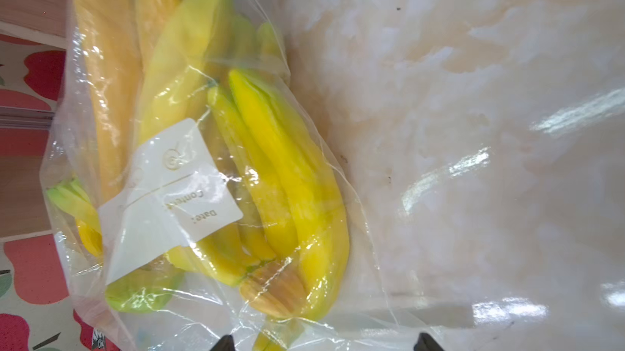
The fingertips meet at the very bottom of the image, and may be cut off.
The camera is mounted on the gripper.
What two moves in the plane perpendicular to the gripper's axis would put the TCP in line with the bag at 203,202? 6.4 cm to the left and 2.9 cm up
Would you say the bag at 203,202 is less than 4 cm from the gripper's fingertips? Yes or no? no
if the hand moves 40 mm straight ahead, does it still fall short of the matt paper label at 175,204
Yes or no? yes
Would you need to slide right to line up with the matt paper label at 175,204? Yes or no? no
